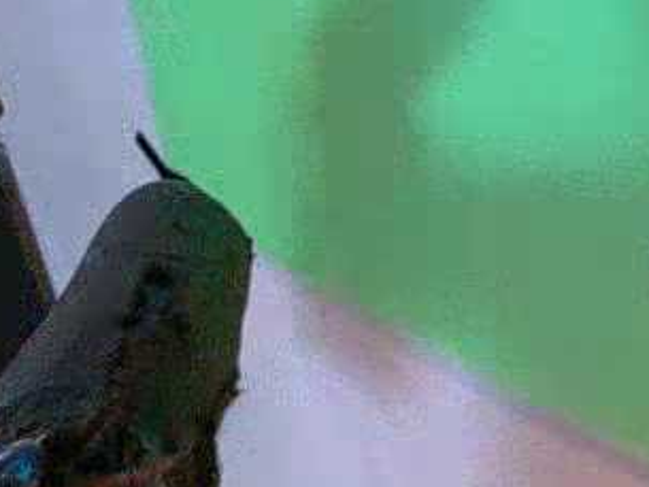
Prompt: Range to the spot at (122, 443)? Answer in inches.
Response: 2.6 in

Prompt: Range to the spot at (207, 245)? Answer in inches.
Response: 3.5 in

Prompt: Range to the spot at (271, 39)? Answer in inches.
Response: 16.6 in

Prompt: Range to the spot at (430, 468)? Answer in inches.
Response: 19.9 in

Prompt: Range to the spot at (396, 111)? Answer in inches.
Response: 15.0 in

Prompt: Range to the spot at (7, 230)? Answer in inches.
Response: 34.2 in

